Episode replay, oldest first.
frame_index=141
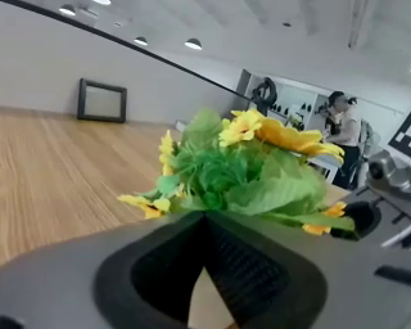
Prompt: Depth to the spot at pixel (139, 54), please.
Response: 53.0 cm

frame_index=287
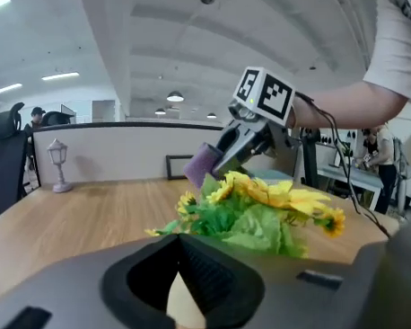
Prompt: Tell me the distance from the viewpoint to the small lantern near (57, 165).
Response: 30.0 cm

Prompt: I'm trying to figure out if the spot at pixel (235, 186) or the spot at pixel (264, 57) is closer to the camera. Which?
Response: The spot at pixel (235, 186)

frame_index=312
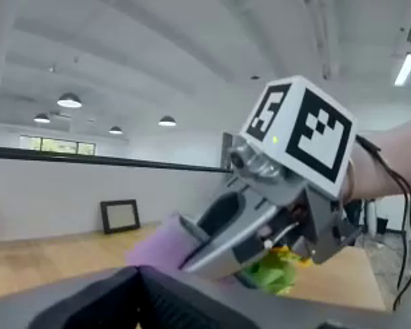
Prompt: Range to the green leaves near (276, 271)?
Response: 26.4 cm

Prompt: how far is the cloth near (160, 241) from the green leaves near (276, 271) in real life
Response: 18.4 cm

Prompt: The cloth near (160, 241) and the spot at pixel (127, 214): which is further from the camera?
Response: The spot at pixel (127, 214)

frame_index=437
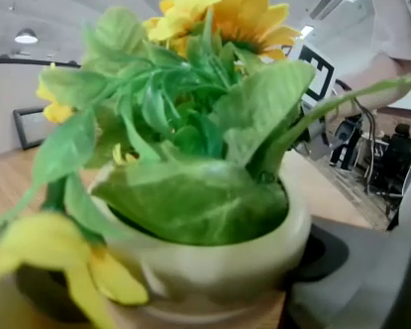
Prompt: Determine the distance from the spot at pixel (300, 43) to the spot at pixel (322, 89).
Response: 5.4 cm

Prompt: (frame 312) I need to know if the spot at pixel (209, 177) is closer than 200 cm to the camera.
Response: Yes

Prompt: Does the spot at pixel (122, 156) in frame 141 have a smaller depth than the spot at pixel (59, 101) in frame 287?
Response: Yes

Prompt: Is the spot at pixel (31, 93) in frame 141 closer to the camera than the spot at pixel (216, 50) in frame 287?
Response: Yes

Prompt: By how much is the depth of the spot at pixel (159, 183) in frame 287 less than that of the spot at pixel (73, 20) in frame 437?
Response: 155.3 cm

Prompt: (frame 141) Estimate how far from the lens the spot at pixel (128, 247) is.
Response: 7.3 cm

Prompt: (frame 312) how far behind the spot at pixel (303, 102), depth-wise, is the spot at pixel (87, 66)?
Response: 387.2 cm

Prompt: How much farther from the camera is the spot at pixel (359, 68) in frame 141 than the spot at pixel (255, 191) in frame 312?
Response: 349.1 cm

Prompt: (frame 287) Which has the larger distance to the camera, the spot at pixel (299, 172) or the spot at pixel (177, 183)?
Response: The spot at pixel (299, 172)

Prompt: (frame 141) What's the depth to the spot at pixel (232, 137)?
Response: 13.1 cm

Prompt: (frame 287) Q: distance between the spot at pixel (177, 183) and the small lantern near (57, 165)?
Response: 47.6 cm

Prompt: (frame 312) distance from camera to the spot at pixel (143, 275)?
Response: 9.5 cm

